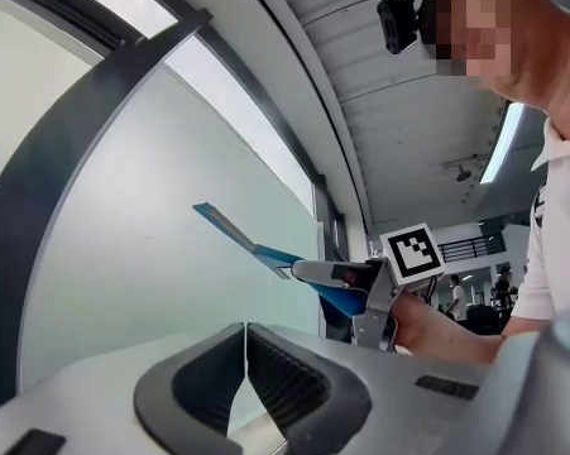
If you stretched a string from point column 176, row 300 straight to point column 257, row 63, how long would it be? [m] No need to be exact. 1.39 metres.
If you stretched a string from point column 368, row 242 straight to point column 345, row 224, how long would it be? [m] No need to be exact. 1.25 metres.
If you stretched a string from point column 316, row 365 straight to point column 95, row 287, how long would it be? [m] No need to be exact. 0.45 metres.
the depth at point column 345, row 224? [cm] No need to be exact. 273 centimetres.
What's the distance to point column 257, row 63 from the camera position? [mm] 1012 millimetres.
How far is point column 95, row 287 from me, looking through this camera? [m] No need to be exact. 0.26 metres.
